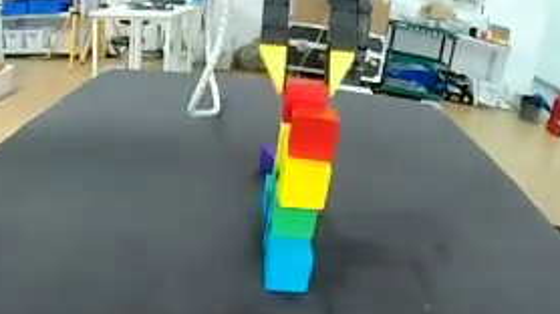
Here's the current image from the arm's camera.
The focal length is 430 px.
### Measure how far the yellow cube near (305, 178) and the red cube near (315, 125) are from each other. Report lengths in centimetres. Answer in JSON.
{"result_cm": 3.5}

### Determine whether the red cube near (315, 125) is narrower than 2 centimeters. Answer in JSON.
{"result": false}

